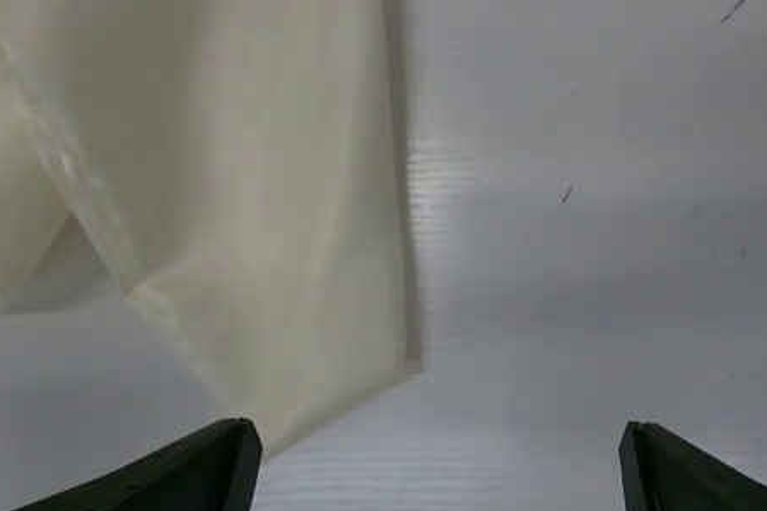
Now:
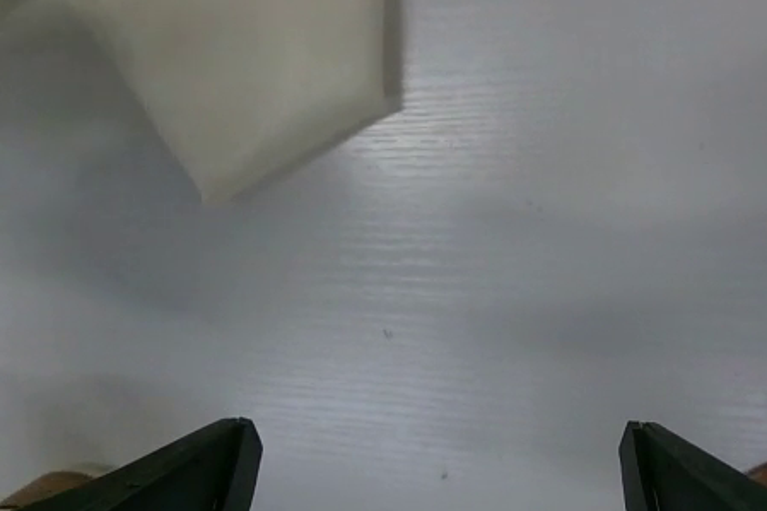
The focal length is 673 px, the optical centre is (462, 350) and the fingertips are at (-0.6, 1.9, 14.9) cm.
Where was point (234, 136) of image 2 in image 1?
[281, 403]
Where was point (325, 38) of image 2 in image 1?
[356, 328]
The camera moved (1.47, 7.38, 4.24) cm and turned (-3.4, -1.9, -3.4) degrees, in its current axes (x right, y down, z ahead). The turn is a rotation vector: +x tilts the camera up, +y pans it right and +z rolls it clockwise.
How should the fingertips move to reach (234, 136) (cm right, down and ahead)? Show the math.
Same point in image 1: (281, 403)
Lens distortion: small
Corrected for the turn = (281, 403) rotated by (3.4, 1.9, 3.4) degrees = (304, 353)
Disparity in y = 353 - 136 = 217 px
Pixels from centre = 353 - 350 = 3 px
Depth = (focal length · move down - pixels from centre · move ahead) / disparity = (673 · 7.38 - 3 · 4.24) / 217 = (4966.74 - 12.72) / 217 = 4954.02 / 217 = 22.8 cm
Right of the camera = (x - centre x) · depth / focal length = (234 - 462) · 22.8 / 673 = -7.7 cm
Down from the camera = (y - centre y) · depth / focal length = (136 - 350) · 22.8 / 673 = -7.2 cm
Offset = (right, down, depth) - fingertips = (-7.7, -7.2, 22.8) - (-0.6, 1.9, 14.9) = (-7.1, -9.1, 7.9) cm
Would closing now pinch that exact spot? no
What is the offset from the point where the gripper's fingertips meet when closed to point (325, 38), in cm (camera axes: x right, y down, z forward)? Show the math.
Same point in image 1: (356, 328)
Lens distortion: small
Corrected for the turn = (356, 328) rotated by (3.4, 1.9, 3.4) degrees = (381, 283)
Disparity in y = 283 - 38 = 245 px
Pixels from centre = 283 - 350 = -67 px
Depth = (focal length · move down - pixels from centre · move ahead) / disparity = (673 · 7.38 - (-67) · 4.24) / 245 = (4966.74 - (-284.08)) / 245 = 5250.82 / 245 = 21.4 cm
Right of the camera = (x - centre x) · depth / focal length = (325 - 462) · 21.4 / 673 = -4.4 cm
Down from the camera = (y - centre y) · depth / focal length = (38 - 350) · 21.4 / 673 = -9.9 cm
Offset = (right, down, depth) - fingertips = (-4.4, -9.9, 21.4) - (-0.6, 1.9, 14.9) = (-3.8, -11.8, 6.5) cm
Would closing now pinch that exact spot? no
